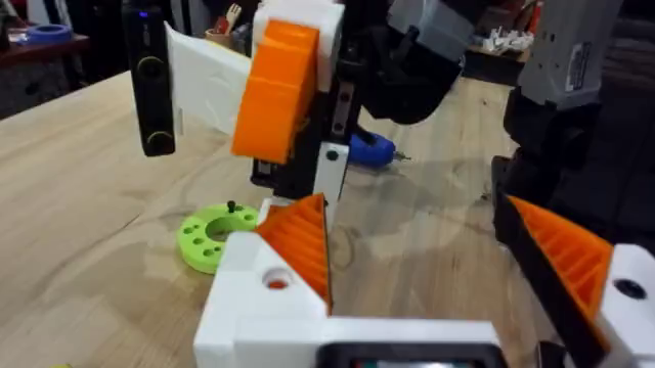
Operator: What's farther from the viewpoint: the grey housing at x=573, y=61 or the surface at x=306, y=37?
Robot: That's the grey housing at x=573, y=61.
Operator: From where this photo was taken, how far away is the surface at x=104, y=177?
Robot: That's 446 mm.
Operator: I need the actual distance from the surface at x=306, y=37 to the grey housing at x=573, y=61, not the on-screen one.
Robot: Looks like 299 mm.
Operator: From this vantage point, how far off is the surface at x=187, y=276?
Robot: That's 342 mm.
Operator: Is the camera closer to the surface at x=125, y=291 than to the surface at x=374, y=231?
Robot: Yes.
